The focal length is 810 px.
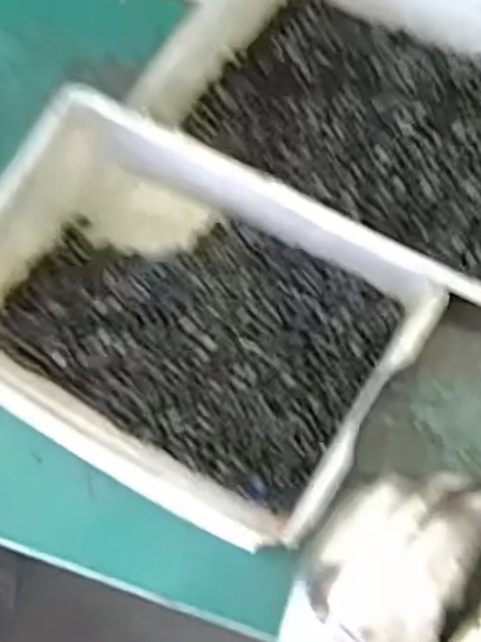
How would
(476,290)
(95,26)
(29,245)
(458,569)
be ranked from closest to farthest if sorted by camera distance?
(458,569)
(476,290)
(29,245)
(95,26)

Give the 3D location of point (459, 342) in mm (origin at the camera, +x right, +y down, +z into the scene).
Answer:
(107, 11, 389)

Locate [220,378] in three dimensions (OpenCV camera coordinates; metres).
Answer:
(-0.008, 0.026, 0.384)

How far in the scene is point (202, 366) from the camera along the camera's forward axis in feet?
1.276

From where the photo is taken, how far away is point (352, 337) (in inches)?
15.07

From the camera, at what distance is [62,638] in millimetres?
1119

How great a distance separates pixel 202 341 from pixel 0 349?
95 mm

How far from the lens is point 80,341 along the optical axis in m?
0.405

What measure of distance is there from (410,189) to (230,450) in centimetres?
15.0

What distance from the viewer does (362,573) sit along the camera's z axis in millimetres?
311

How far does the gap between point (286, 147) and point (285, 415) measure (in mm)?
131

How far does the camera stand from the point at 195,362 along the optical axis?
391mm

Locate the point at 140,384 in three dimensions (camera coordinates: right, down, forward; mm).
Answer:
(-45, 29, 392)

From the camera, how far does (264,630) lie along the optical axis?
36.3 cm

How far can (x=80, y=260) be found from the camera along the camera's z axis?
0.428m

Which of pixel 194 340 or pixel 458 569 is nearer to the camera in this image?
pixel 458 569

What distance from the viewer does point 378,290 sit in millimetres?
386

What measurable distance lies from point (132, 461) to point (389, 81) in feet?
0.742

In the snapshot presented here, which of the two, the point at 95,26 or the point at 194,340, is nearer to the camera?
the point at 194,340

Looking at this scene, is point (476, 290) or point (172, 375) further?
point (172, 375)

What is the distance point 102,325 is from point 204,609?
13.9 cm

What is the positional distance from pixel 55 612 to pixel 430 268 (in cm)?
91.6

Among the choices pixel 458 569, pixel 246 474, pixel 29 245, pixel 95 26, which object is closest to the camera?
pixel 458 569
